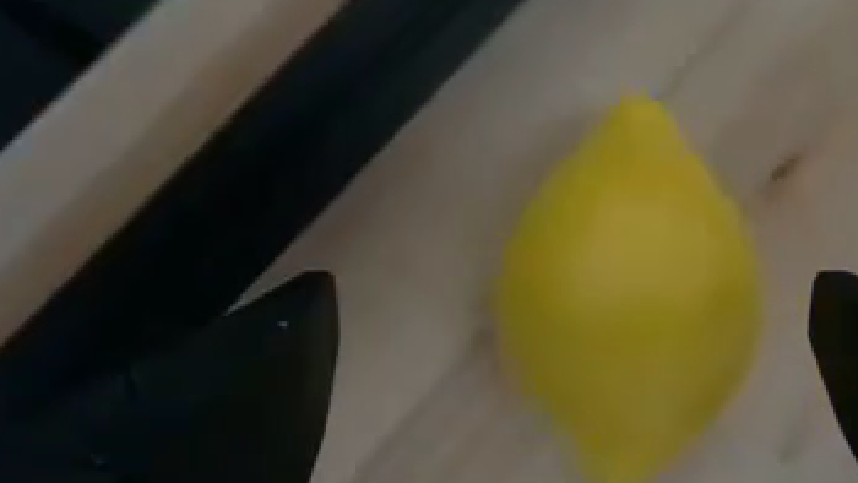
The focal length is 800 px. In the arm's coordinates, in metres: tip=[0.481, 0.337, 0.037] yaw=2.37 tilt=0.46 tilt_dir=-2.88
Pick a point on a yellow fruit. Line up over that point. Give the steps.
Yellow fruit: at (631, 305)
Spot straight below the gripper: (578, 314)
Error right in the image ≈ 0.008 m
Error up in the image ≈ 0.001 m
Image right, in the arm's axes = (cos(yaw), sin(yaw)) = (cos(2.37), sin(2.37)) = (-0.717, 0.697)
Image up, in the arm's axes = (-sin(yaw), cos(yaw)) = (-0.697, -0.717)
Move = error right × image right + error up × image up = 0.008 × (-0.717, 0.697) + 0.001 × (-0.697, -0.717) = (-0.006, 0.005) m
New position = tip + move = (0.481, 0.337) + (-0.006, 0.005) = (0.475, 0.342) m
Distance to move = √((-0.006)² + 0.005²) = 0.008 m
Lined up already (within 0.02 m)? 0.008 < 0.02, so yes
